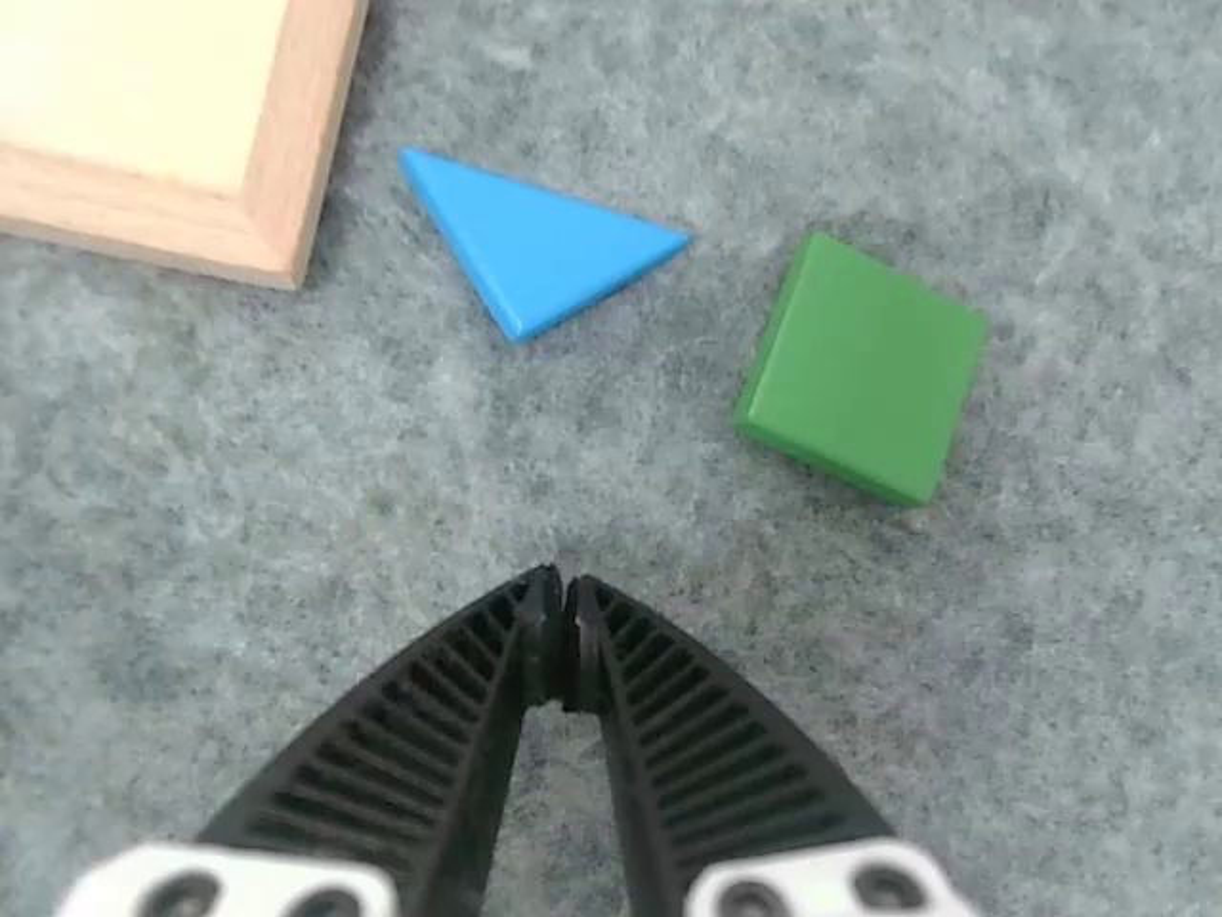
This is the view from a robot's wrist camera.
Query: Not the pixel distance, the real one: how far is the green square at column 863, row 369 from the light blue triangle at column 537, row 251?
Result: The distance is about 5.7 centimeters.
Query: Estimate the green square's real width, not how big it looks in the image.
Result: Looks like 3.6 centimeters.
